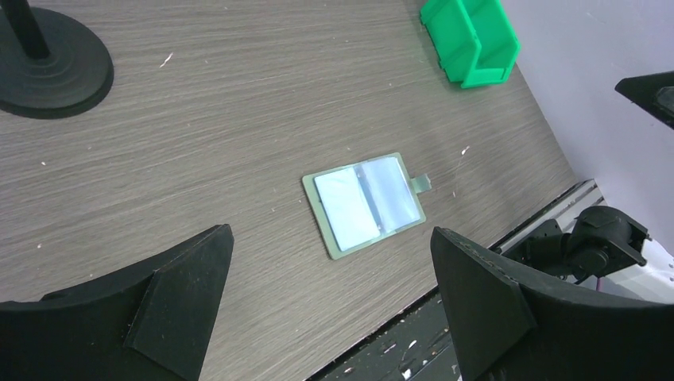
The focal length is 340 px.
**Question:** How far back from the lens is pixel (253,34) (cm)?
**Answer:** Around 43.8cm.

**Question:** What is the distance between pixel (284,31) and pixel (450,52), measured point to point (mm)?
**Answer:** Around 288mm.

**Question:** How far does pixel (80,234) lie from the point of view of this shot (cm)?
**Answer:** Around 29.5cm.

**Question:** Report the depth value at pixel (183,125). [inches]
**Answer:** Around 14.3in.

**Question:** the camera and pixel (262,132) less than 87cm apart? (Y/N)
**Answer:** Y.

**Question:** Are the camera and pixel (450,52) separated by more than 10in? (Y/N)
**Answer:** Y.

